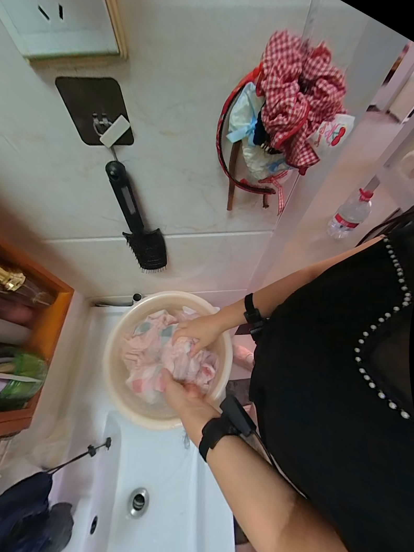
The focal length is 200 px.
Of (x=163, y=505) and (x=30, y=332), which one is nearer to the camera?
(x=30, y=332)

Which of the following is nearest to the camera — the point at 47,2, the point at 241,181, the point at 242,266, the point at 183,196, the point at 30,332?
the point at 47,2

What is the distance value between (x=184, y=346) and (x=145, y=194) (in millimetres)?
380

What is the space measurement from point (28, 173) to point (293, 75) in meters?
0.354

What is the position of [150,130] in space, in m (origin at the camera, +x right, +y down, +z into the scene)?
(-0.072, -0.185, 0.249)

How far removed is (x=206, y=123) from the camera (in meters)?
0.251

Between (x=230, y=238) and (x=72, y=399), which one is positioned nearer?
(x=230, y=238)

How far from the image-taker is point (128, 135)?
0.821ft

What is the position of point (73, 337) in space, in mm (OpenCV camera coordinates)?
(-438, 203, 647)

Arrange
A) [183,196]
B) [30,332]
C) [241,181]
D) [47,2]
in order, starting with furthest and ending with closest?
[30,332] → [183,196] → [241,181] → [47,2]

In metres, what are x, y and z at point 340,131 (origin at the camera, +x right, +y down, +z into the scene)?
(0.123, -0.134, 0.182)

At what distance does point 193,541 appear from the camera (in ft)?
1.846

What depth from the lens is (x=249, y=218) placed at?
0.399 metres

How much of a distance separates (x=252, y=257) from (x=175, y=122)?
352 mm

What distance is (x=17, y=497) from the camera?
0.988ft

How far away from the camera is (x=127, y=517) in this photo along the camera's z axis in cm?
56.3

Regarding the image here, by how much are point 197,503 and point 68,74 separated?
1.025 metres

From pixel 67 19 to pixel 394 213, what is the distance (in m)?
2.315

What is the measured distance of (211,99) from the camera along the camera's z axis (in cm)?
23.0

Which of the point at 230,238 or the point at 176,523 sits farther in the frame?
the point at 176,523

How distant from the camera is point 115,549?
514mm

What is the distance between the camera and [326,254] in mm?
1996

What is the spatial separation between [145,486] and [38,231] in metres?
0.796
